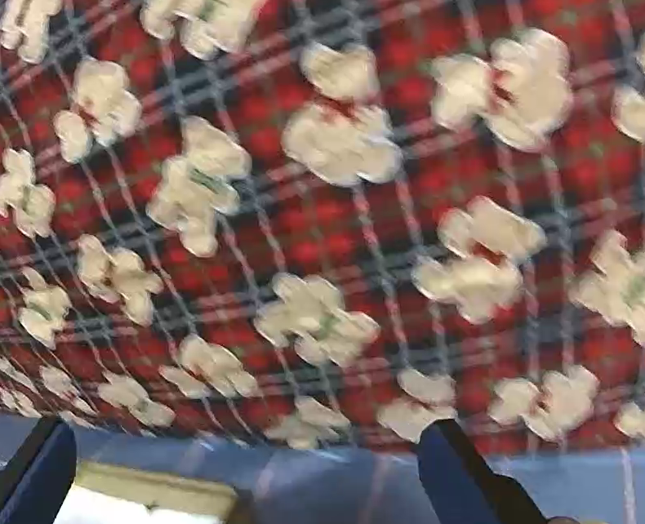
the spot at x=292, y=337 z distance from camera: 0.330 m.
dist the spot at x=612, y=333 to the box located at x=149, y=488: 0.342 m.
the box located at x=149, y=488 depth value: 0.333 m.
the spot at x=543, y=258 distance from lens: 0.268 m.
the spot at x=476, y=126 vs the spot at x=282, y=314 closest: The spot at x=476, y=126.
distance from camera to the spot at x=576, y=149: 0.237 m.
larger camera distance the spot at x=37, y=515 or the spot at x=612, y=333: The spot at x=612, y=333.
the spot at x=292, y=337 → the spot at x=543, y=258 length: 0.168 m.
